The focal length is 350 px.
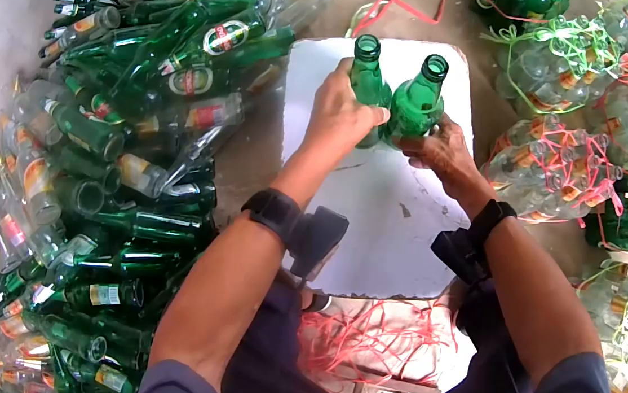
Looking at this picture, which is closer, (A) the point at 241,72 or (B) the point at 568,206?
(B) the point at 568,206

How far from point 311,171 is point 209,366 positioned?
20.4 cm

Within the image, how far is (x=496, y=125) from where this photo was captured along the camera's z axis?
787 mm

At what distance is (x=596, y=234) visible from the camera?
682 millimetres

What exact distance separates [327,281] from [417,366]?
395 millimetres

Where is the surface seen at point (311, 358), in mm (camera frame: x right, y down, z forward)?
(-4, 374, 743)

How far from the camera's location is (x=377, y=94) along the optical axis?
396mm

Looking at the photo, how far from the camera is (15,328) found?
1.882ft

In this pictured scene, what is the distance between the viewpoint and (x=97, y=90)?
2.069ft

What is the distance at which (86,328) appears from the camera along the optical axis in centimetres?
59.2

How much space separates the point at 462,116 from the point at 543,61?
293 mm

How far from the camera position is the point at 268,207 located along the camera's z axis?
312 mm

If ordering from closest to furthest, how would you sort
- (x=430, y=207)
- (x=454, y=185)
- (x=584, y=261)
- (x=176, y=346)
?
(x=176, y=346) < (x=454, y=185) < (x=430, y=207) < (x=584, y=261)

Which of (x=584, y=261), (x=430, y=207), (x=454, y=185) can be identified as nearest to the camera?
(x=454, y=185)

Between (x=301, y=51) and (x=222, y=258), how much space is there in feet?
1.482

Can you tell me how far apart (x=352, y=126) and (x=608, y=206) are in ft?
2.357

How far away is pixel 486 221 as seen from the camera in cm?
33.7

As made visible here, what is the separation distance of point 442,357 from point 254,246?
0.651 metres

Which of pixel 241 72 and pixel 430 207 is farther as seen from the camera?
pixel 241 72

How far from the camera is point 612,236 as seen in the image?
608 millimetres

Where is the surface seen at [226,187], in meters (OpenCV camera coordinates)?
(-0.212, -0.024, 0.830)

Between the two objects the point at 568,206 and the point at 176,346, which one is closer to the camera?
the point at 176,346

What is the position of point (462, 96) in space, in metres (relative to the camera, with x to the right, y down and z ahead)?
(0.260, -0.175, 0.550)
